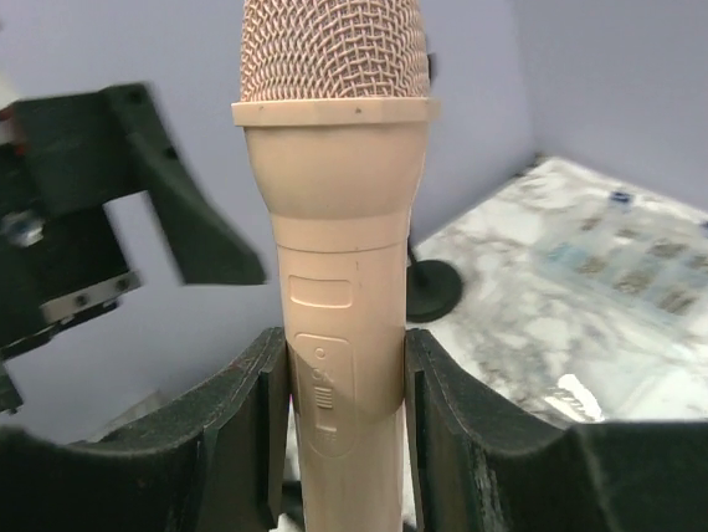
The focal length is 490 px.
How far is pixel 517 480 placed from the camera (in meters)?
0.04

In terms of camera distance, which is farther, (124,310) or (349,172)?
(124,310)

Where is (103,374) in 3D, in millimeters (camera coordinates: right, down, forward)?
(-361, 157, 708)

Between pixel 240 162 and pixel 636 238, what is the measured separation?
51.5cm

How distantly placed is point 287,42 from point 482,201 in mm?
727

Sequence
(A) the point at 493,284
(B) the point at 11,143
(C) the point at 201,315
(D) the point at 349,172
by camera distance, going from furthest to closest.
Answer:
(C) the point at 201,315 > (A) the point at 493,284 > (B) the point at 11,143 > (D) the point at 349,172

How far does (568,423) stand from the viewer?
47.6cm

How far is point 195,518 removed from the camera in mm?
61

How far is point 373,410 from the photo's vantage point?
0.422ft

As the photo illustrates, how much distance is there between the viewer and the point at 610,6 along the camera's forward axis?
1.835 ft

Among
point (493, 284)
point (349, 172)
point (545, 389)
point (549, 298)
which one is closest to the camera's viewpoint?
point (349, 172)

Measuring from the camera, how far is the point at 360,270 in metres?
0.11

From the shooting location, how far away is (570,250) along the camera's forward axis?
62.9 centimetres

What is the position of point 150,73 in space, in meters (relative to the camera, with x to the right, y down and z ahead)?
(-0.229, -0.216, 0.558)

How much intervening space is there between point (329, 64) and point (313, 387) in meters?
0.08

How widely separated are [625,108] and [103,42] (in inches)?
24.73

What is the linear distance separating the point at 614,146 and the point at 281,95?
27.74 inches

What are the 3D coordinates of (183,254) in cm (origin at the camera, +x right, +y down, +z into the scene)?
(-8.1, -0.5, 23.5)

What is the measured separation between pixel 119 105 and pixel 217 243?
3.30 inches

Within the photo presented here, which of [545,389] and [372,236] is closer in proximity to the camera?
[372,236]

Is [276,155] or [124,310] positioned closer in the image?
[276,155]

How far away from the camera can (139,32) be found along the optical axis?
0.54 metres

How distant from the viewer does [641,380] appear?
47.6 cm
